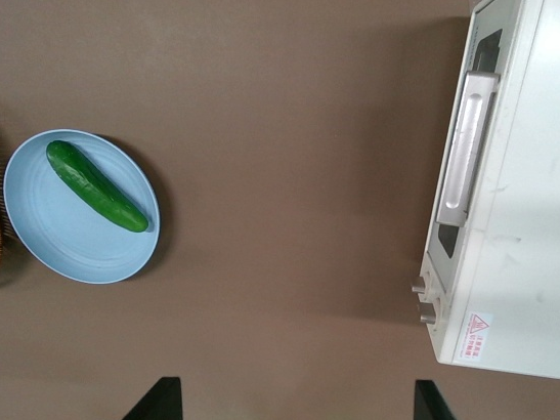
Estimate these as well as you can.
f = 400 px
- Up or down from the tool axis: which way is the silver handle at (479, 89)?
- It's up.
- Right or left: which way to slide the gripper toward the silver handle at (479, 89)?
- Right, I think.
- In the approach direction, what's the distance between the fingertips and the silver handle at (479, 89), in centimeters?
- 19.5 centimeters or so.
